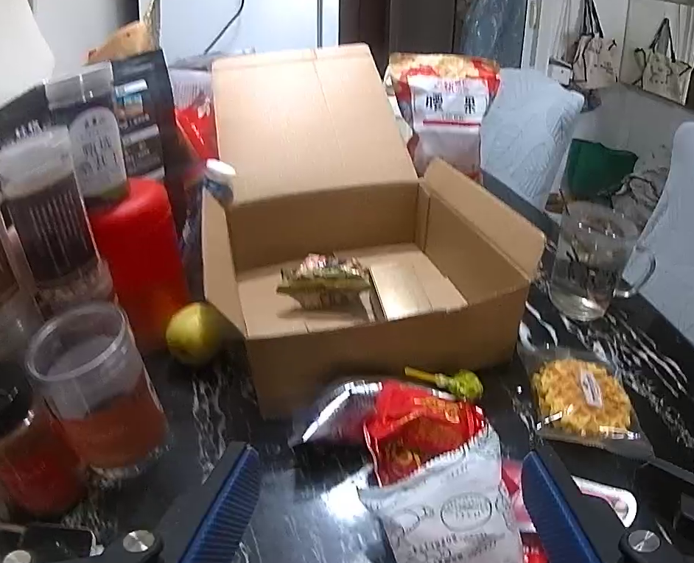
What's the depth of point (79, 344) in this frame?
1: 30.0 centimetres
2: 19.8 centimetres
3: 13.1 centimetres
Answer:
1
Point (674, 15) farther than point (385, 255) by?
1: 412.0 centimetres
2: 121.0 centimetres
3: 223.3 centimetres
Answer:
2
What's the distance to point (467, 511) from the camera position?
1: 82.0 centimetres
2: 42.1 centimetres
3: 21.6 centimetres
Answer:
3
